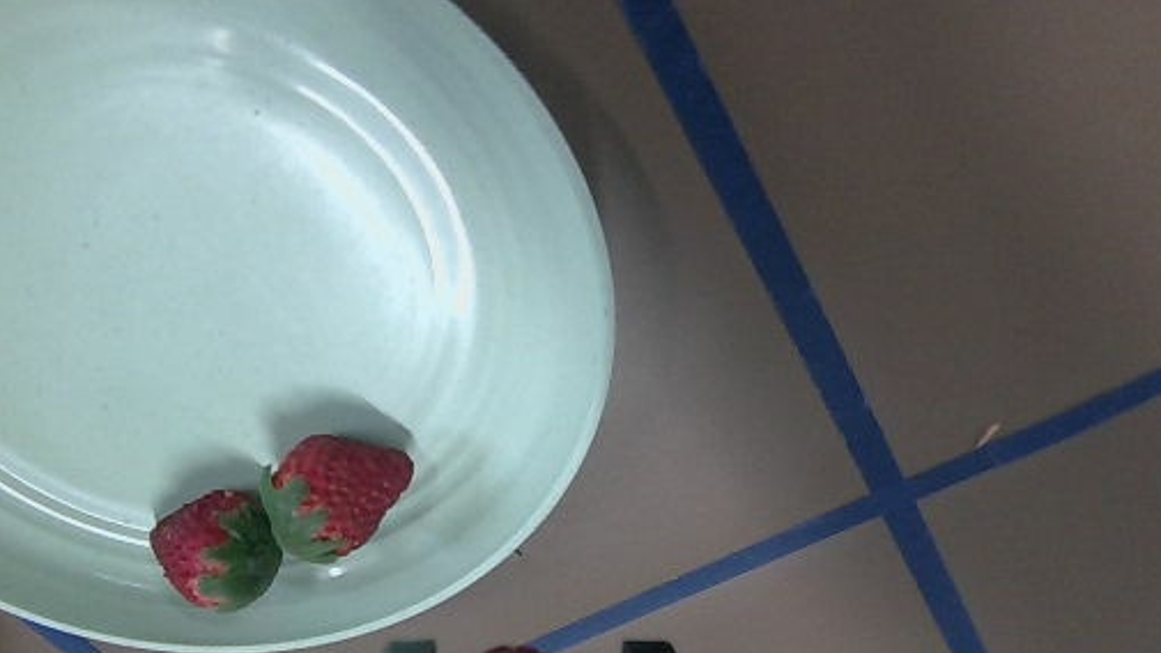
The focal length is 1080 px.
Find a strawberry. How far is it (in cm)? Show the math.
Pixel: (334, 486)
Endpoints: (280, 542), (376, 446)
Span in pixels = √((376 - 280)² + (542 - 446)²) = 136 px
Actual span ≈ 3.4 cm
Distance = focal length · actual span / span in pixels = 1080 · 3.4 / 136 = 27.0 cm
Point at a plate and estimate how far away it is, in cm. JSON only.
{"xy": [120, 187], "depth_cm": 23.5}
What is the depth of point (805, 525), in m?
0.310
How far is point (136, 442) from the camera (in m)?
0.279
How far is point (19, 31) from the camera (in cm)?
21.0
